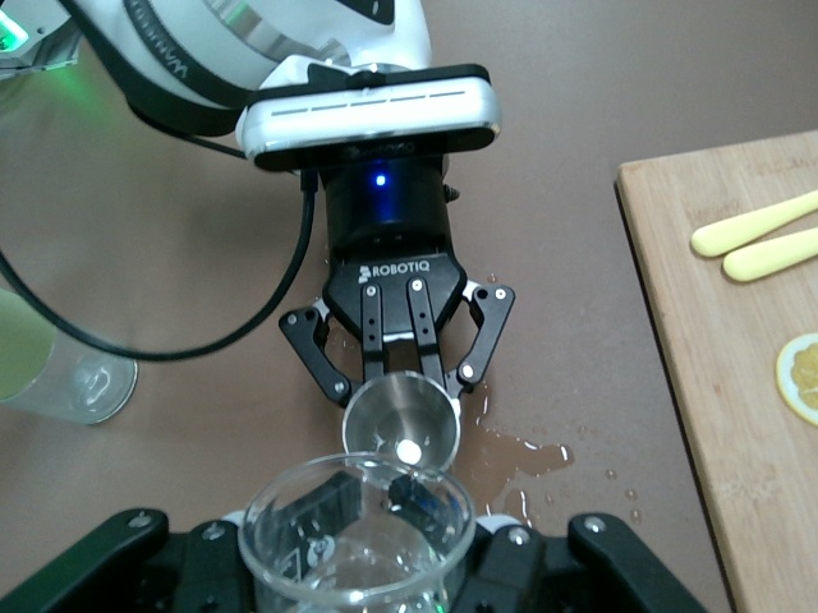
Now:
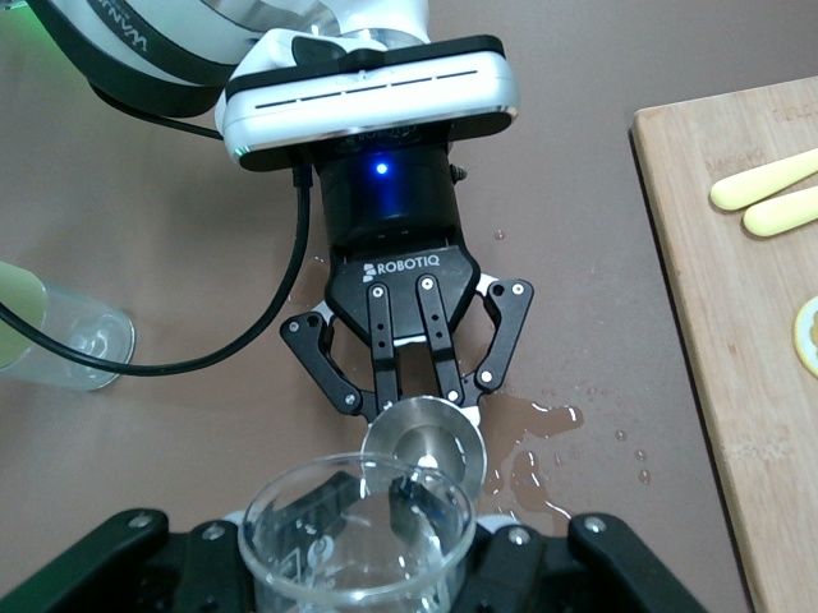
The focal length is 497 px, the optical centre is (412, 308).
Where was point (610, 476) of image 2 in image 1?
hidden
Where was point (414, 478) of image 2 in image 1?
moved
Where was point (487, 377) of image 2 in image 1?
moved
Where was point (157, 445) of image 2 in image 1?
[152, 479]
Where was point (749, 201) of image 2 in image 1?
[728, 247]
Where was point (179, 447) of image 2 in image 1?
[174, 482]
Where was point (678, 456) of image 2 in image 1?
[668, 496]
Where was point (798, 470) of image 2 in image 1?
[786, 510]
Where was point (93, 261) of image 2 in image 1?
[102, 298]
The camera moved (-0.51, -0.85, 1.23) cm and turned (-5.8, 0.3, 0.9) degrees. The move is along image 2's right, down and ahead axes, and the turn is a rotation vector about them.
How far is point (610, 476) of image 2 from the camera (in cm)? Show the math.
Match in image 1: hidden, so can't triangulate
Depth by eye ≈ 30.0 cm
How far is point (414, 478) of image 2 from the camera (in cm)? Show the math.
Match in image 1: it moved, so can't triangulate
Depth by eye ≈ 13.6 cm
